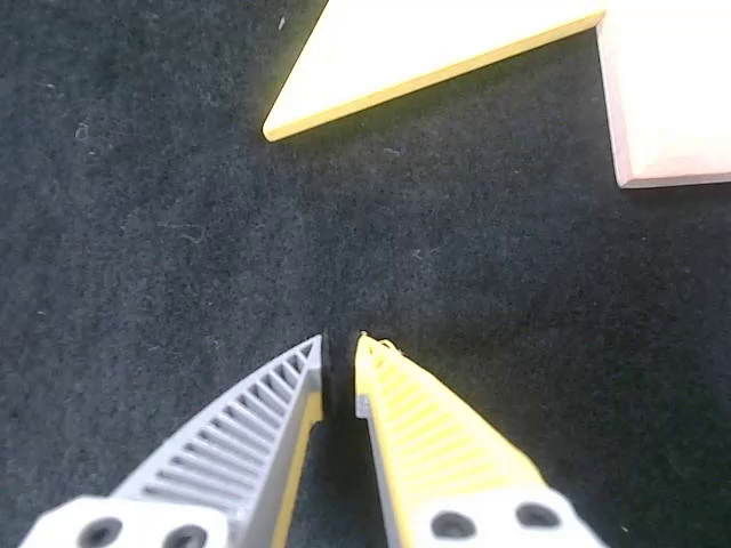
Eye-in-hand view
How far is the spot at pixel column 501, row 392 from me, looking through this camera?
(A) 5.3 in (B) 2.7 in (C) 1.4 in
A
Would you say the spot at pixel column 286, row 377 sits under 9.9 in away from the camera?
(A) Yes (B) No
A
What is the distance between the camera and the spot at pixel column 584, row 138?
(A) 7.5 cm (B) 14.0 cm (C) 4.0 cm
B
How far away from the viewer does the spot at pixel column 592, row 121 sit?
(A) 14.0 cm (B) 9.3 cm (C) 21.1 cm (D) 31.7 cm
A
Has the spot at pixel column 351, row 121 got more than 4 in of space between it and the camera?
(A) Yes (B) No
A
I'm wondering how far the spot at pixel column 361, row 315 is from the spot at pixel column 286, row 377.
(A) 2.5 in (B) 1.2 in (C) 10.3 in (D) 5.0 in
B
